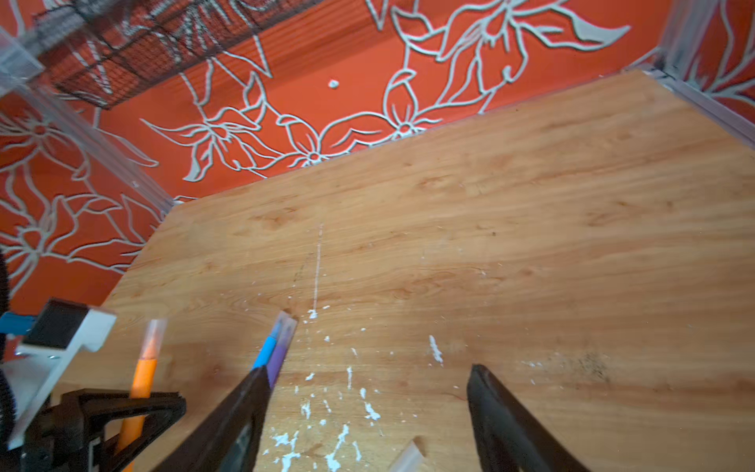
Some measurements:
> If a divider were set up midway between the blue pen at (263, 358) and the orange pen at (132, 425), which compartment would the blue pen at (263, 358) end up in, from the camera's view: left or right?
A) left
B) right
B)
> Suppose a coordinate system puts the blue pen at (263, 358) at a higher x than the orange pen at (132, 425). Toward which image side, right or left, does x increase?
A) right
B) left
A)
